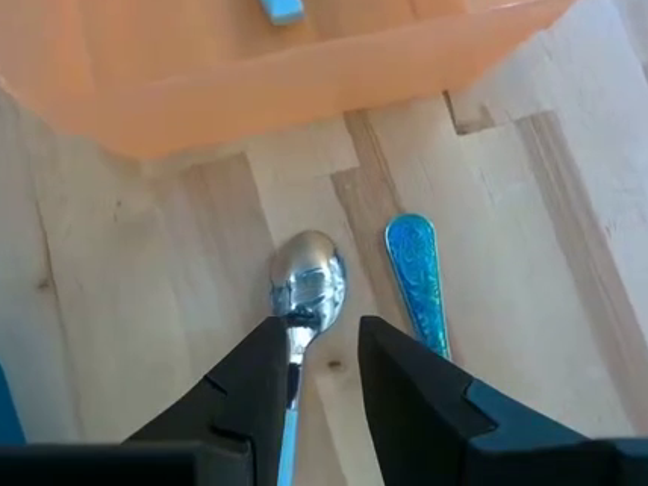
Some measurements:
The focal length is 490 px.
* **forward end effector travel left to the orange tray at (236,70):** 54 mm
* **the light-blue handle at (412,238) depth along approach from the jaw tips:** 92 mm
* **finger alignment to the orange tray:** Left by 25 mm / up by 57 mm
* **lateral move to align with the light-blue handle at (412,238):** Right by 39 mm
